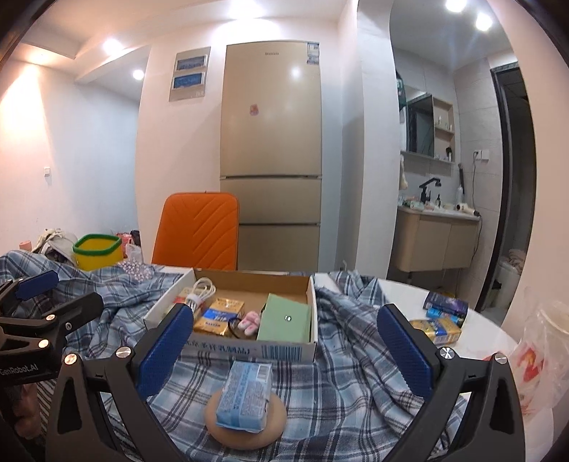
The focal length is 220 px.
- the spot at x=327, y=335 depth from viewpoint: 299 millimetres
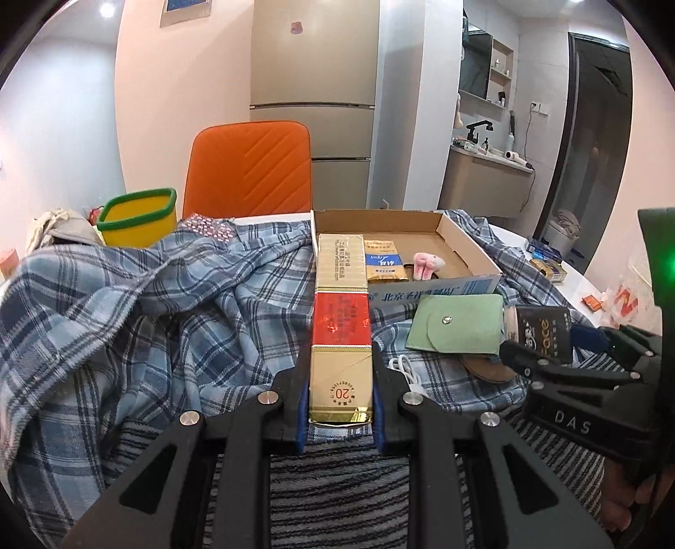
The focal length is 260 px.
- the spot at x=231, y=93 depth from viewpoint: 1082 millimetres
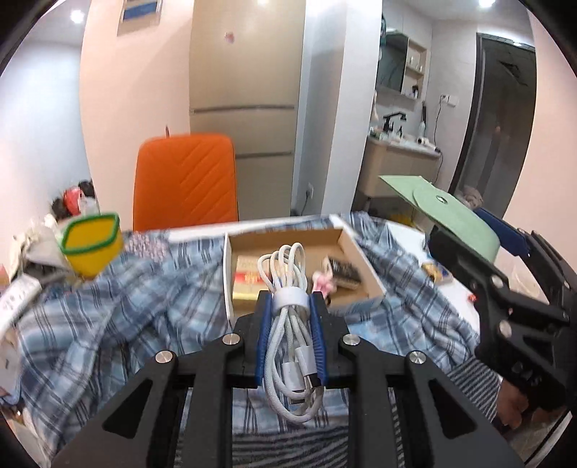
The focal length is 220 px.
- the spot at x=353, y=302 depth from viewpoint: 302 millimetres
